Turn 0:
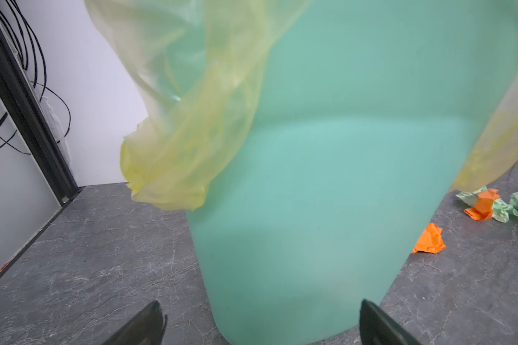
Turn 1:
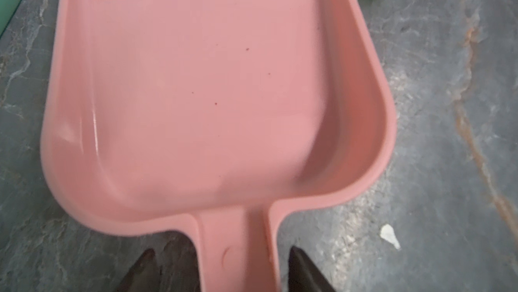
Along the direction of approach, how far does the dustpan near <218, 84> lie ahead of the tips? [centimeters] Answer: 6.4
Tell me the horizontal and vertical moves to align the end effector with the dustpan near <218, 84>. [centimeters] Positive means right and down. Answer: [-0.2, -3.9]
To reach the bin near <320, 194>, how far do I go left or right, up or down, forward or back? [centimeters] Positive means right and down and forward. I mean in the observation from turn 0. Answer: [2.9, -4.2, 2.5]
